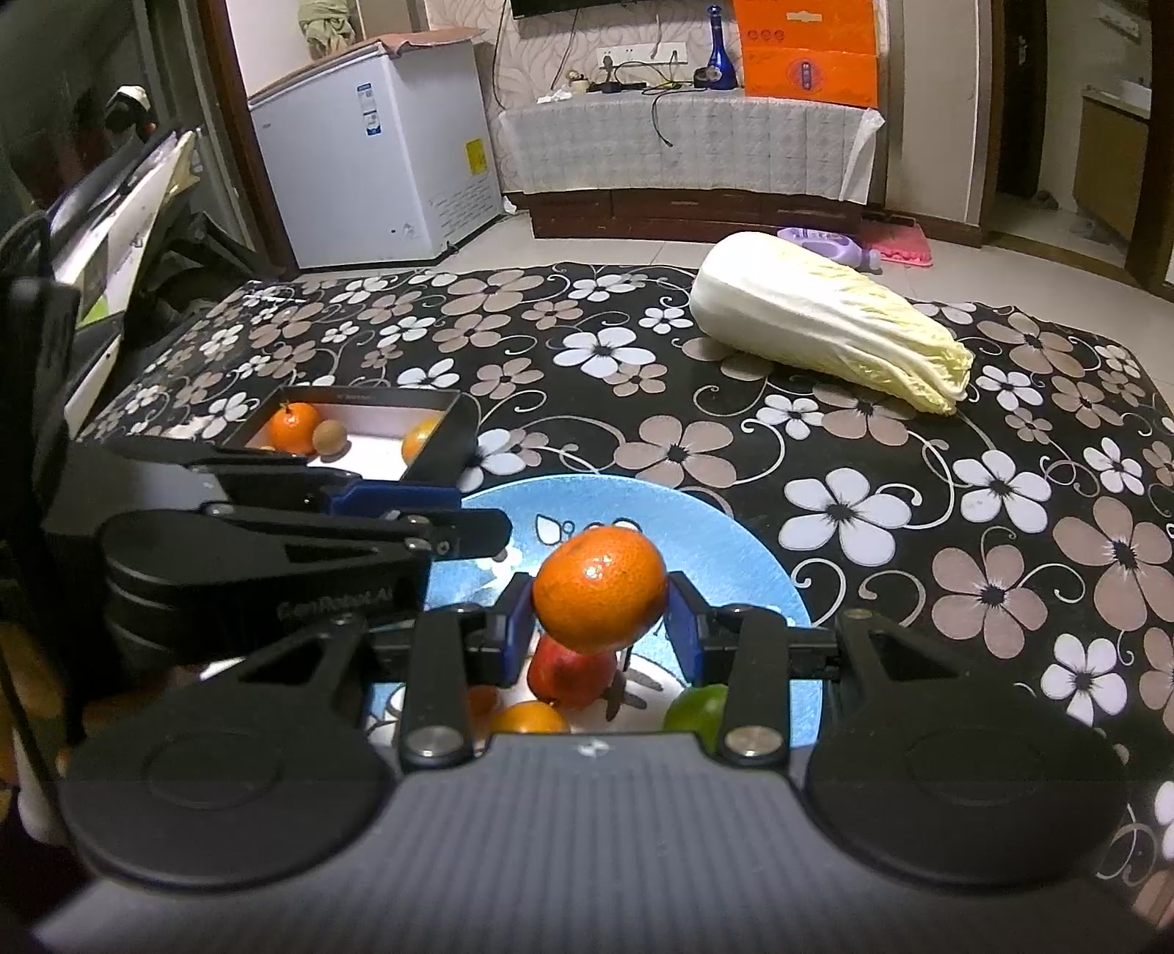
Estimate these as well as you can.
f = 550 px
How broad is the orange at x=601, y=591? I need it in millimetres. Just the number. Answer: 33
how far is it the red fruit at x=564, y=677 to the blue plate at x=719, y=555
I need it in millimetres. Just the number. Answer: 88
